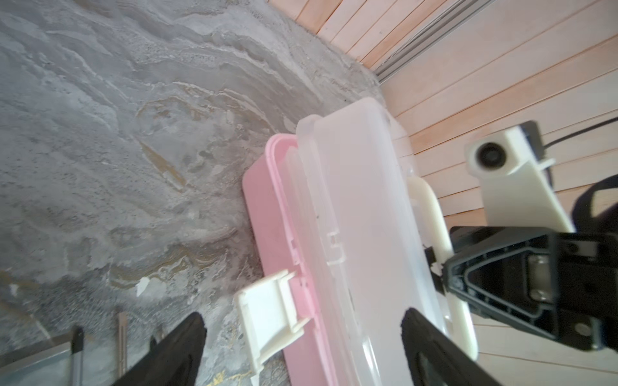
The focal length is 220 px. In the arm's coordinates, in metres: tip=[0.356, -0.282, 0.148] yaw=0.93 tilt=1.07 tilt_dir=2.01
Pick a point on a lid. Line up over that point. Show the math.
Lid: at (363, 253)
Spot straight below the gripper: (199, 314)
Gap right in the image ≈ 0.062 m
Gap up in the image ≈ 0.036 m
Image right, in the arm's axes = (cos(yaw), sin(yaw)) = (cos(0.93), sin(0.93)) = (0.598, 0.802)
Image up, in the arm's axes = (-sin(yaw), cos(yaw)) = (-0.802, 0.598)
Move = gap right × image right + gap up × image up = 0.062 × (0.598, 0.802) + 0.036 × (-0.802, 0.598) = (0.008, 0.071) m
New position = tip + move = (0.356, -0.282) + (0.008, 0.071) = (0.364, -0.211) m
Distance to move = √(0.008² + 0.071²) = 0.071 m
Lined up before moving (within 0.02 m)? 0.071 ≥ 0.02, so no
